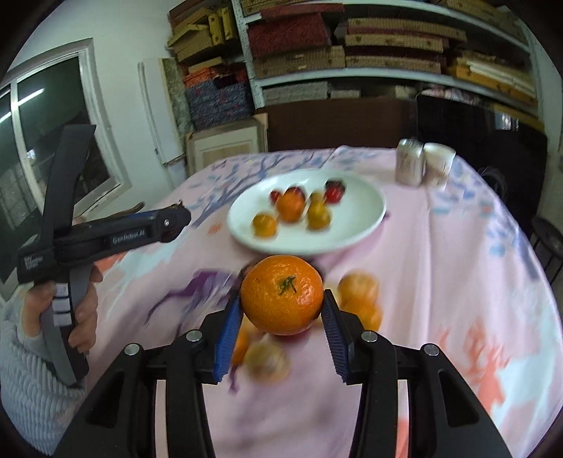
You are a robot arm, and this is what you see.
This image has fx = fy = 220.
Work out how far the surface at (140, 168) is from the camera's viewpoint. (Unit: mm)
Looks like 1140 millimeters.
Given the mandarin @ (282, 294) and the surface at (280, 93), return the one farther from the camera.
The surface at (280, 93) lies farther out.
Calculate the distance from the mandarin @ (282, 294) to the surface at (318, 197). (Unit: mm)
Around 282 millimeters, point to point.
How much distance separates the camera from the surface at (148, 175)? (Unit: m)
It's 1.202 meters away.
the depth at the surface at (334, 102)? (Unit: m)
Maybe 0.970 meters.
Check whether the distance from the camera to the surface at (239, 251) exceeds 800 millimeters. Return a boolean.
false
